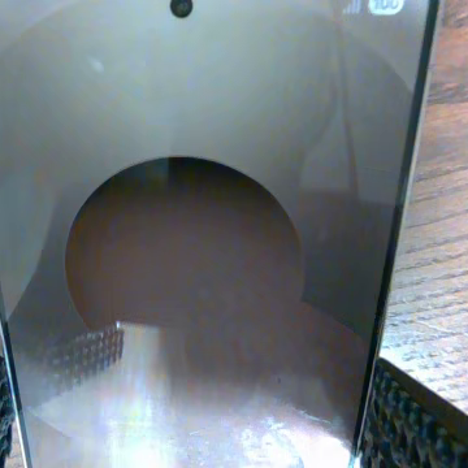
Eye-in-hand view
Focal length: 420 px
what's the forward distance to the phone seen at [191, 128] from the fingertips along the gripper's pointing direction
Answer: about 1.3 cm
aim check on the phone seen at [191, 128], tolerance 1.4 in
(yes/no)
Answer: no
